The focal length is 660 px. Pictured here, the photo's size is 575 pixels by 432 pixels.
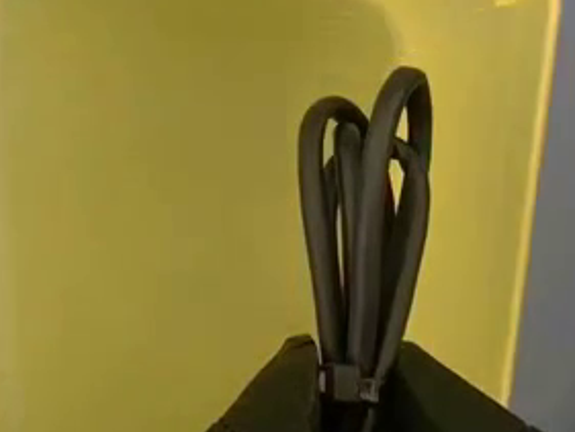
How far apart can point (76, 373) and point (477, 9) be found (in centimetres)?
14.2

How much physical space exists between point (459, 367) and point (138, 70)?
0.365 ft

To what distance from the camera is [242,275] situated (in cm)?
19.2

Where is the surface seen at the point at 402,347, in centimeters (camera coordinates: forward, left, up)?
(10.1, -1.8, -2.0)

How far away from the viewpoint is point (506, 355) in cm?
13.6

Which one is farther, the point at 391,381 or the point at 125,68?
the point at 125,68

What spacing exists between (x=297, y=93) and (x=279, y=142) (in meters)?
0.014

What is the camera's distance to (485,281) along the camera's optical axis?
14.0 centimetres

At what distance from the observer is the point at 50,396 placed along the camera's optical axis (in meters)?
0.187

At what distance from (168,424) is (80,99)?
97mm

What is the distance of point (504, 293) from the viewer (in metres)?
0.136

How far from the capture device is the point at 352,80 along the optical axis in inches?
7.44

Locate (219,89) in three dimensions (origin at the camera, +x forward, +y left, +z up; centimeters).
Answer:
(18.3, 1.8, 3.4)

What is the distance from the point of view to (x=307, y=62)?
186 millimetres

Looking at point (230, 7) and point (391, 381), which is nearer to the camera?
point (391, 381)

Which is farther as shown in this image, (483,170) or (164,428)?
(164,428)

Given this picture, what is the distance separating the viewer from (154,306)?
189 mm

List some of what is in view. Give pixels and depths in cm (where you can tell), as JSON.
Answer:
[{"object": "black cable", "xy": [363, 185]}, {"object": "yellow bin", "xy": [123, 185], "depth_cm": 18.2}]
